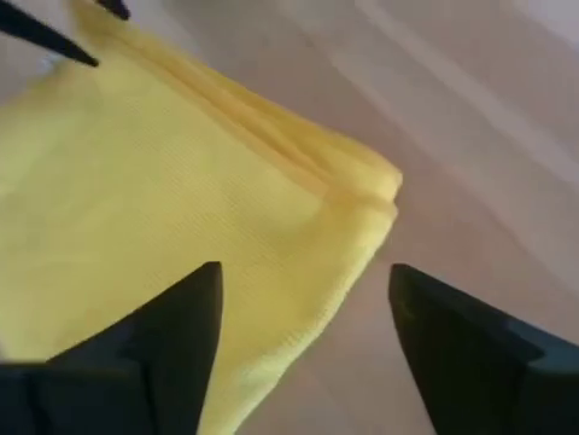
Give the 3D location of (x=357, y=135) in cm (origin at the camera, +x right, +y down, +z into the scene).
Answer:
(3.2, -3.8, 18.3)

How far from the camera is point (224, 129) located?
0.187 metres

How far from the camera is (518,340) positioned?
67 mm

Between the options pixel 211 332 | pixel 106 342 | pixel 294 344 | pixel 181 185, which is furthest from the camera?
pixel 181 185

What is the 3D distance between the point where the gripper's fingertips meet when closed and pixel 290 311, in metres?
0.048

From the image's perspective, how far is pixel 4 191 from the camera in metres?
0.186

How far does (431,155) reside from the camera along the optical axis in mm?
175

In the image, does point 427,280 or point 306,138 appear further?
point 306,138

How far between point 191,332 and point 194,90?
0.494 ft

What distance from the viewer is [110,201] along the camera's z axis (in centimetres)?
17.9

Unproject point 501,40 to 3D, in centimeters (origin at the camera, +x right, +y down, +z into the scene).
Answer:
(10.5, -8.7, 19.5)

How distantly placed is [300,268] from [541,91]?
13.8 centimetres

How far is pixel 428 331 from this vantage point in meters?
0.086

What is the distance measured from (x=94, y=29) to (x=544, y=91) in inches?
9.37

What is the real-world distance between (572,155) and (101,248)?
0.208 meters

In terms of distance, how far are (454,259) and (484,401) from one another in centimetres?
9.5

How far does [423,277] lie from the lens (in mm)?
98

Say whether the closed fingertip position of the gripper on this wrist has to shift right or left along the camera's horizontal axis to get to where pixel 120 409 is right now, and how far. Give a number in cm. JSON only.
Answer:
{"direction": "left", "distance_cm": 2.8}

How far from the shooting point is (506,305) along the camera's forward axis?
14.9 centimetres

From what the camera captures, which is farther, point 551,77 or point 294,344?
point 551,77

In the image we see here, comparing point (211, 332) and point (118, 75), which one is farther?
point (118, 75)

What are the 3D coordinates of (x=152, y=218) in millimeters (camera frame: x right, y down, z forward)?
(-62, 0, 175)

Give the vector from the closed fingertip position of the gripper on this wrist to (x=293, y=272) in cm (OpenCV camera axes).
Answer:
(-0.5, 0.4, 4.9)

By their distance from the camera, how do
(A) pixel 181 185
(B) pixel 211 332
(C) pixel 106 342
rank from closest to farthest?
1. (C) pixel 106 342
2. (B) pixel 211 332
3. (A) pixel 181 185

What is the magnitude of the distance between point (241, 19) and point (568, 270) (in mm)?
200

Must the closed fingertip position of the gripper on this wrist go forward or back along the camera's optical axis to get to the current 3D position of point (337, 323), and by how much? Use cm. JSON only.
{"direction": "forward", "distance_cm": 4.3}

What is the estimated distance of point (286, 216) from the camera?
0.168 metres
